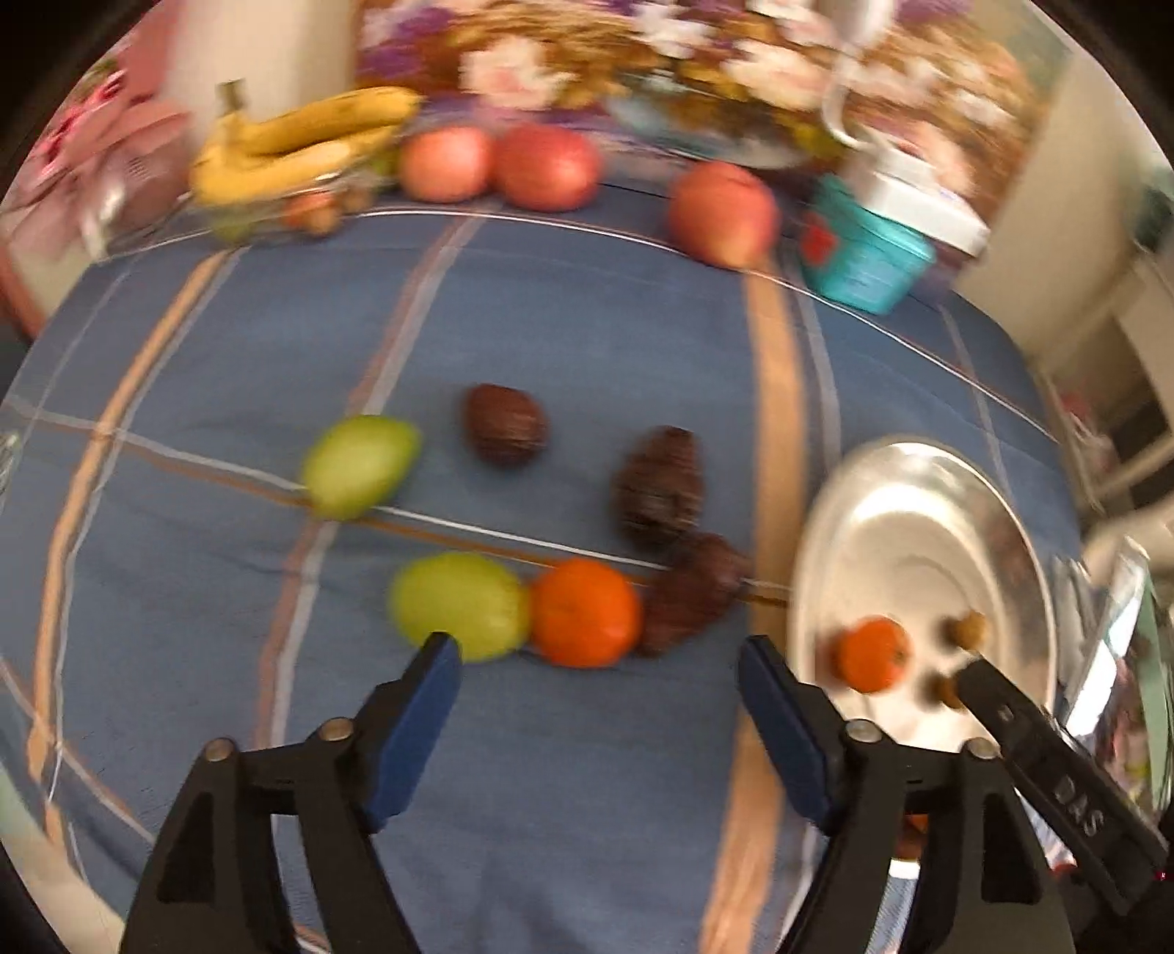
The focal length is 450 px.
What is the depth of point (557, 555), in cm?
18.1
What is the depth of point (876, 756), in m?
0.06
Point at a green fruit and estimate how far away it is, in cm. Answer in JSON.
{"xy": [461, 613], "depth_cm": 13.8}
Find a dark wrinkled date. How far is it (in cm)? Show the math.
Pixel: (694, 591)
Opposite edges: (648, 655), (730, 544)
Span in the image = √((730 − 648)² + (655 − 544)²) = 138 px
True span ≈ 5.1 cm
Distance = focal length × true span / span in the image = 450 × 5.1 / 138 = 16.6 cm
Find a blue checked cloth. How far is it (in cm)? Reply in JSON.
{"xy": [558, 793], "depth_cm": 14.7}
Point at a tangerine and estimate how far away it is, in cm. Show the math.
Pixel: (584, 622)
Opposite edges: (530, 613), (642, 613)
Span in the image = 642 − 530 = 112 px
True span ≈ 3.8 cm
Distance = focal length × true span / span in the image = 450 × 3.8 / 112 = 15.3 cm
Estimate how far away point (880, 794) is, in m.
0.05
